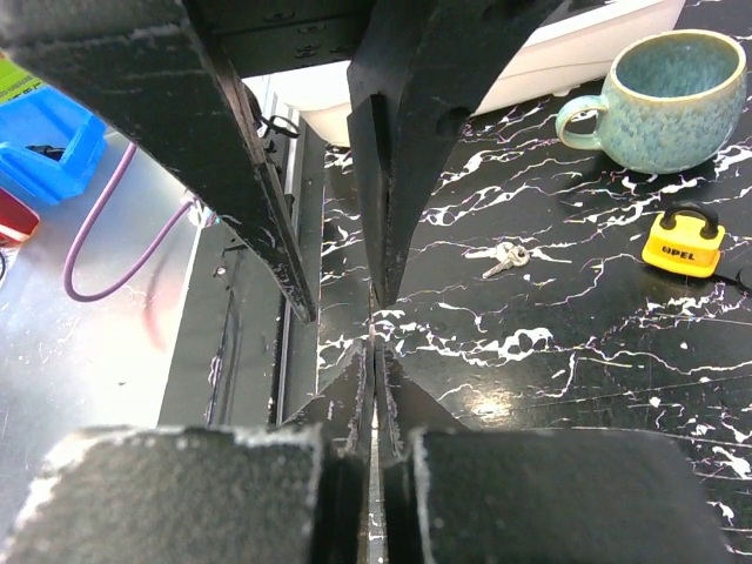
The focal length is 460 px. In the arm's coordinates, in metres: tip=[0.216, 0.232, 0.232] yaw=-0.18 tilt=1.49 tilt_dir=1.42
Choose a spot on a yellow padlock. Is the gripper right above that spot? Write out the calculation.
Yellow padlock: pixel (685, 237)
Where the gripper would land: (375, 346)
Gap right in the image: about 0.180 m
Gap up in the image: about 0.149 m
Image right, in the arm's axes = (cos(yaw), sin(yaw)) = (cos(-0.18), sin(-0.18)) = (0.984, -0.179)
Image up, in the arm's axes = (-sin(yaw), cos(yaw)) = (0.179, 0.984)
Move = gap right * image right + gap up * image up = 0.180 * (0.984, -0.179) + 0.149 * (0.179, 0.984) = (0.204, 0.114) m
Target = tip + move = (0.216, 0.232) + (0.204, 0.114) = (0.420, 0.346) m
Length of the move = sqrt(0.204^2 + 0.114^2) = 0.234 m
Lined up (within 0.02 m)? 0.234 >= 0.02, so no
